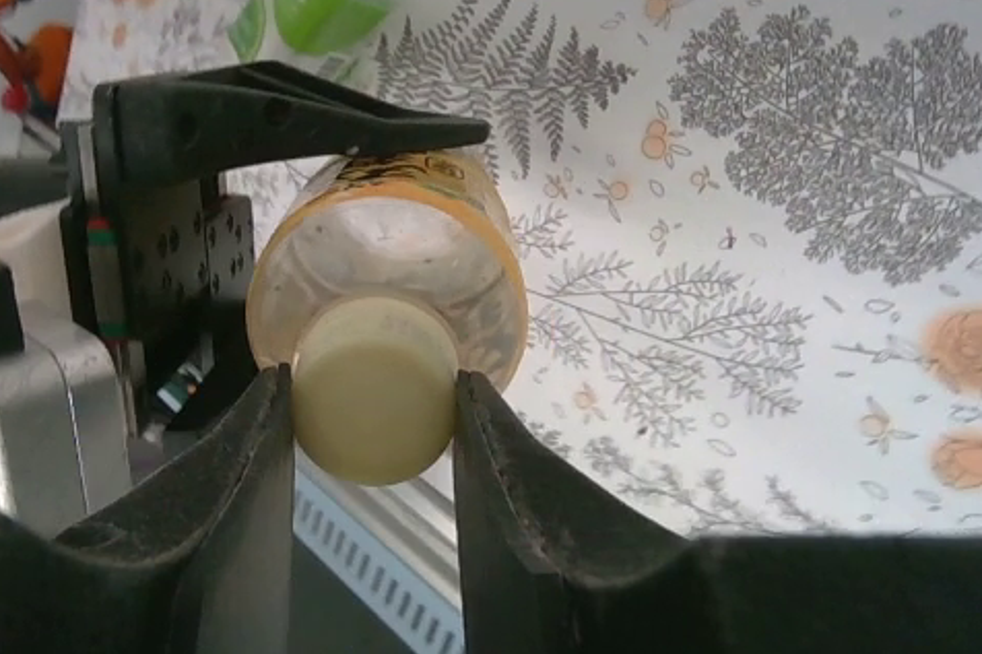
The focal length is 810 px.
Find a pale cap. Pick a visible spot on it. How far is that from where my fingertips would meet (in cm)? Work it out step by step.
Where the fingertips would meet: at (380, 384), depth ≈ 14.9 cm
Pale cap: at (374, 384), depth ≈ 13.9 cm
Ahead = object depth − fingertip depth = 13.9 − 14.9 = -1.0 cm
Right of the fingertips ≈ -0.1 cm
Down from the fingertips ≈ -0.1 cm
Total distance = √(ahead² + right² + down²) = √((-1.0)² + (-0.1)² + (-0.1)²) = 1.0 cm
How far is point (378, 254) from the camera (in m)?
0.174
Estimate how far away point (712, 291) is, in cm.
33.3
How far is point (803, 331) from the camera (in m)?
0.310
